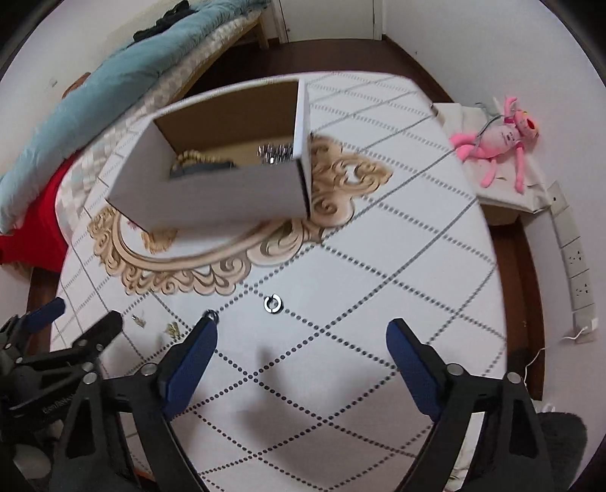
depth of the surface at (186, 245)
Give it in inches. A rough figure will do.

8 inches

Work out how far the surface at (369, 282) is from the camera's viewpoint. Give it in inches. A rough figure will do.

7 inches

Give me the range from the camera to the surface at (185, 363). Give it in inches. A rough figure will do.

3 inches

